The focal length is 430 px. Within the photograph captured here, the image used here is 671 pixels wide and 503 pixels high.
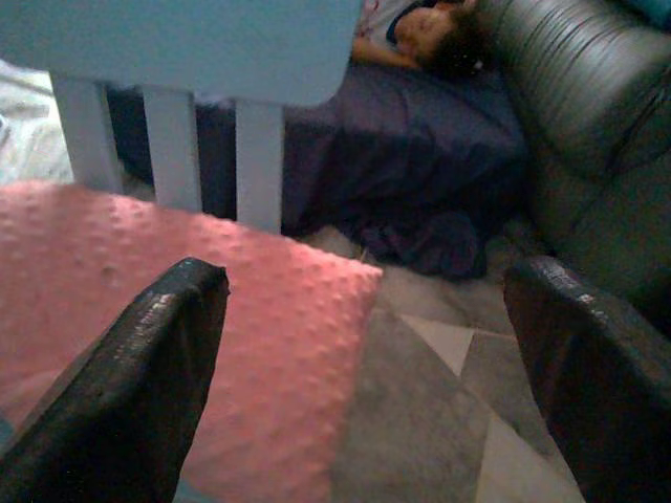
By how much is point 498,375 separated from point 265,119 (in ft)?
1.933

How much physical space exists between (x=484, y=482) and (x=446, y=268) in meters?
0.381

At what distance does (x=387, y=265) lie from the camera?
2.831 feet

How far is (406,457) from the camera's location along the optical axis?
62.3 centimetres

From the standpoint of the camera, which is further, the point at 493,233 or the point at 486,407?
the point at 493,233

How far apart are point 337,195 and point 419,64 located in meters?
0.366

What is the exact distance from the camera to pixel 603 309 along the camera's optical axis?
71mm

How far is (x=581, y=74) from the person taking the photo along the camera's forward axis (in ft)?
2.231

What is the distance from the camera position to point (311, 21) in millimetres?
332

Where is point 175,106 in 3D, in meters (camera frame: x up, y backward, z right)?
(0.134, -0.393, -0.150)

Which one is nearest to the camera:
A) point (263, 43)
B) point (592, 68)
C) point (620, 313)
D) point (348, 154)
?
point (620, 313)

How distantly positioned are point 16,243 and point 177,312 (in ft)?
1.145

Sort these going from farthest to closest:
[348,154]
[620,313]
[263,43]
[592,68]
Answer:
[348,154], [592,68], [263,43], [620,313]

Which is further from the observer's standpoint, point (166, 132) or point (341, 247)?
point (341, 247)

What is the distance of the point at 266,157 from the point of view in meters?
0.413

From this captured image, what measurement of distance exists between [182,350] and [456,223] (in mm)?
838

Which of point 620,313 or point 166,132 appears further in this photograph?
point 166,132

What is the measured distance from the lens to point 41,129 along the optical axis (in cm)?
105.9

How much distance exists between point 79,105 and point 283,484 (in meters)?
0.383

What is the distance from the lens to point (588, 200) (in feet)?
2.431

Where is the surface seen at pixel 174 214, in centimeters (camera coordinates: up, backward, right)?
(3.3, -39.4, -15.1)

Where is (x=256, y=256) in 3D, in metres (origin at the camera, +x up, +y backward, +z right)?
(-0.006, -0.364, -0.069)

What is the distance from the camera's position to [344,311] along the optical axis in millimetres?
354
